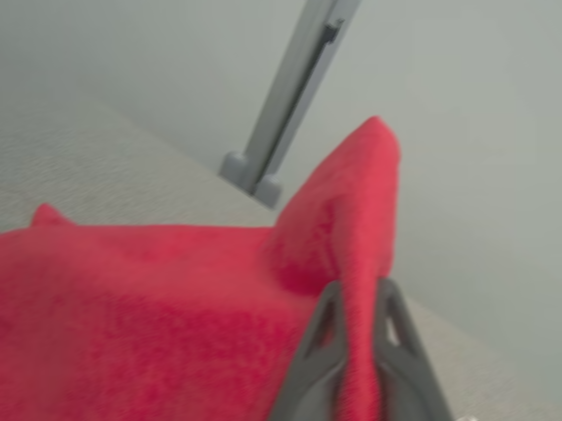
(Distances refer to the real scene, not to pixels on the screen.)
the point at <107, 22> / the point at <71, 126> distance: 0.45 meters
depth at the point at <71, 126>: 0.37 meters
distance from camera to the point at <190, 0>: 0.68 meters
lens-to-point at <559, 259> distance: 0.59 meters
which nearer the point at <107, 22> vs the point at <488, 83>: the point at <488, 83>
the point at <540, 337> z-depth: 0.64 meters
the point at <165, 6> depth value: 0.70 meters
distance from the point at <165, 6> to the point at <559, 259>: 0.71 meters
